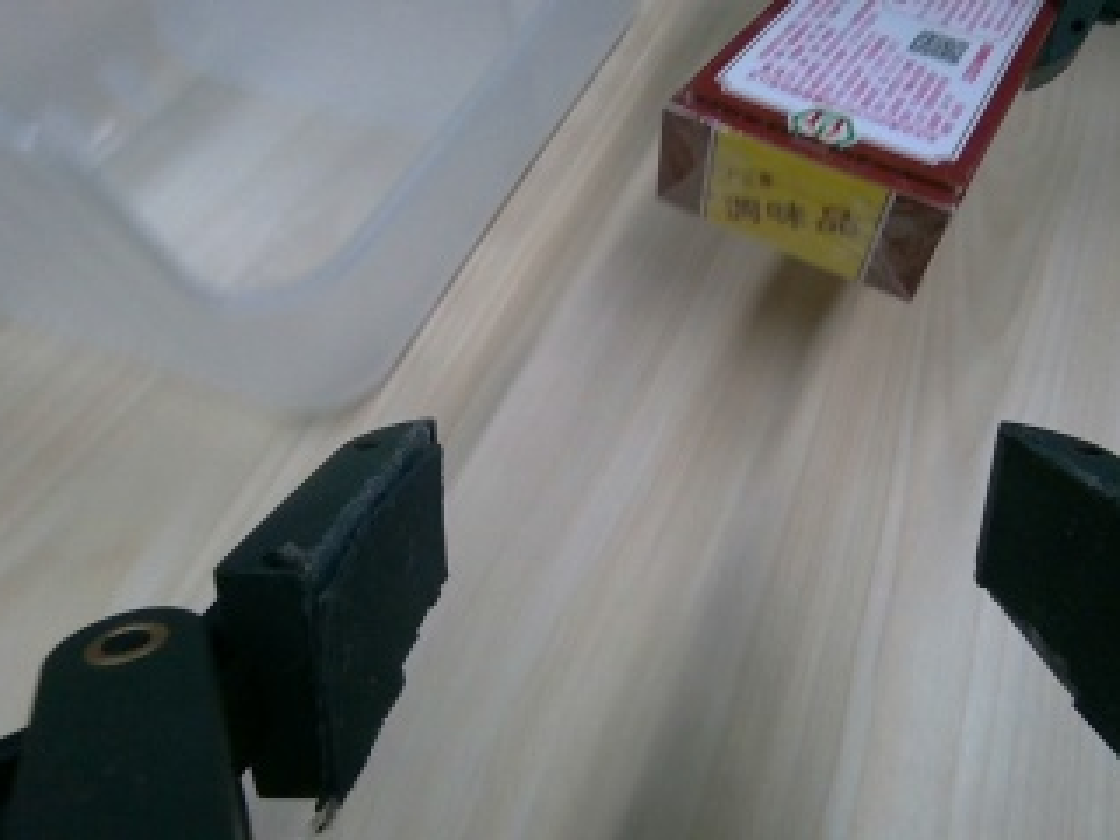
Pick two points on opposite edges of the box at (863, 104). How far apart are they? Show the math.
Physical span ≈ 5.7 cm
Opposite edges: (731, 42), (978, 158)
Span in pixels = sqrt((978 - 731)^2 + (158 - 42)^2) = 273 px
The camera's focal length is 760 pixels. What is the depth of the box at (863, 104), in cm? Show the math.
Depth = focal length * physical span / span in pixels = 760 * 5.7 / 273 = 15.9 cm
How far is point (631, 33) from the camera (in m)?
0.282
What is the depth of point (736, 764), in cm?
14.7
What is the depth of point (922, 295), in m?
0.215
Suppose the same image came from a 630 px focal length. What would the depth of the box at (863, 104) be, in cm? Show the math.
Depth = focal length * physical span / span in pixels = 630 * 5.7 / 273 = 13.2 cm
